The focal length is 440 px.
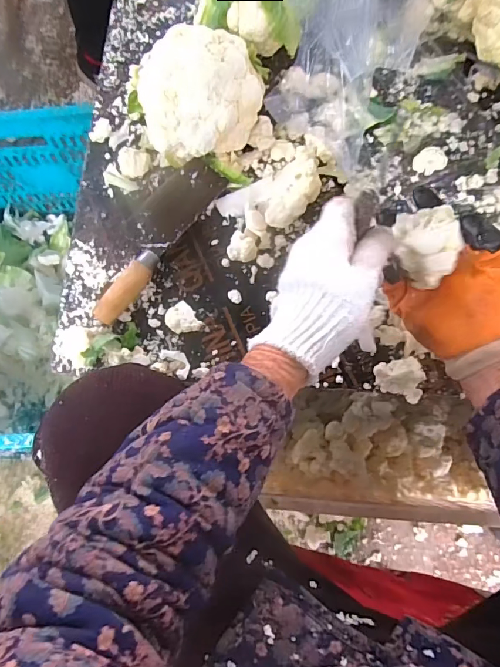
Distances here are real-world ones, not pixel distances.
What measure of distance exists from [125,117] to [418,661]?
636mm

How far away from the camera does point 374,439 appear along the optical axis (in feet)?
2.049

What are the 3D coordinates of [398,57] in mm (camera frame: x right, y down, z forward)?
(186, -346, 549)

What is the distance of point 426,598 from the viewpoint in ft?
1.857

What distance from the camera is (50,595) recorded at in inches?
8.60

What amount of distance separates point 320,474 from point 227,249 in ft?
1.022

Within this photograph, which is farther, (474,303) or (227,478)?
(474,303)

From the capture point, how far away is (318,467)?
1.889 feet

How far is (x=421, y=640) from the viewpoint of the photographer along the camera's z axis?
0.323 meters

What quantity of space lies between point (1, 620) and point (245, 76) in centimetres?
50.5

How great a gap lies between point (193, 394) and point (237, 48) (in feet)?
1.281

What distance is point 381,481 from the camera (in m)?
0.583

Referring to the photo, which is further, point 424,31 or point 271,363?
point 424,31

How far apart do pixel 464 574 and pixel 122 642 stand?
0.717m

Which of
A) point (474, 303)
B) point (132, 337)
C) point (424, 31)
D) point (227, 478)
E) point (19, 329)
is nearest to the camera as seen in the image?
point (227, 478)

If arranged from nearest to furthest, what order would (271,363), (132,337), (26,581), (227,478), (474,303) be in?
(26,581)
(227,478)
(271,363)
(474,303)
(132,337)

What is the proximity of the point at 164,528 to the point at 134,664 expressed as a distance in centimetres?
6.3

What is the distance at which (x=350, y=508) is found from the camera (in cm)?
51.5

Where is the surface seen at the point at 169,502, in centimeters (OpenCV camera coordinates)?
(-4.7, 9.8, 25.5)

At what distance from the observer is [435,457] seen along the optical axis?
619 mm

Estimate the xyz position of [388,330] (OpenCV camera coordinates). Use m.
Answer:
(0.152, -0.004, 0.483)

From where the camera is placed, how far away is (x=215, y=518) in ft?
0.859

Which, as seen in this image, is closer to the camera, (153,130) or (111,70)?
(153,130)
